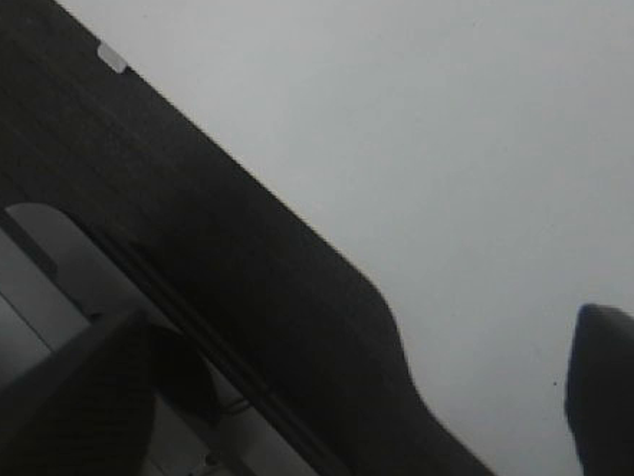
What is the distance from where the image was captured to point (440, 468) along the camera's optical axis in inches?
42.82

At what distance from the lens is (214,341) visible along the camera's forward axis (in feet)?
3.770

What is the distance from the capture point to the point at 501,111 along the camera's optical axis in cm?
32.6

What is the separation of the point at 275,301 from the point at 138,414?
1.048 meters

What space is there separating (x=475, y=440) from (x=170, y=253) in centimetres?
95.3

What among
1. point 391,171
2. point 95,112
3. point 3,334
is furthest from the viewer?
point 95,112

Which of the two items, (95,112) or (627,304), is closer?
(627,304)

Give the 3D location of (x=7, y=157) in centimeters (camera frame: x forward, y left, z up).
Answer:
(129.4, 54.0, 14.3)

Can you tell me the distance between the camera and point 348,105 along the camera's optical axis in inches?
13.52

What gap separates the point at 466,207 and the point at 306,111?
0.091m

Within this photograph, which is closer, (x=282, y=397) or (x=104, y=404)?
(x=104, y=404)

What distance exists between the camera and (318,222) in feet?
1.114

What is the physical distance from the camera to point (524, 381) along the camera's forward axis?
0.309 metres

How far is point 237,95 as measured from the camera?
358 millimetres

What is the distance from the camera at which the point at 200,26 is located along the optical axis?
36.7 cm

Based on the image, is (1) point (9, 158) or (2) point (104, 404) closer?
(2) point (104, 404)

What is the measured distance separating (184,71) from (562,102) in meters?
0.187

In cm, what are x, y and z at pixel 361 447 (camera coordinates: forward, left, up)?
(111.6, -6.8, -31.4)

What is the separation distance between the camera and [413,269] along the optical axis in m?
0.327

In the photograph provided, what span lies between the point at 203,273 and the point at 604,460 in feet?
3.641

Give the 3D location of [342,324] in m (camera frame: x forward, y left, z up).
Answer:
(1.136, -0.041, -0.134)

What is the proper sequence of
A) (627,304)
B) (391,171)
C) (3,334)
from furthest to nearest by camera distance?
(3,334), (391,171), (627,304)
